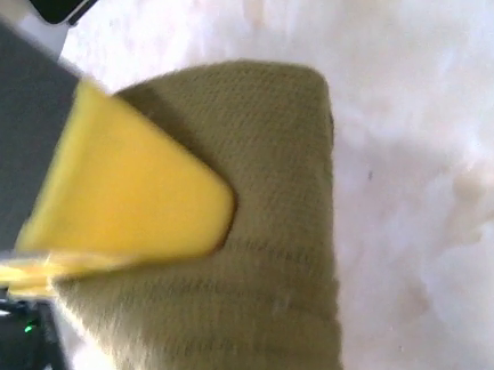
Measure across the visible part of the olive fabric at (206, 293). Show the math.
Real size ~ 6.2 cm
Endpoints: (63, 305), (336, 283)
Size in the image = sqrt((336 - 63)**2 + (305 - 283)**2) = 274 px
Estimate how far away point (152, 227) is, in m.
0.088
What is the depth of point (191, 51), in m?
0.275
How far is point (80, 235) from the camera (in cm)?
8.4
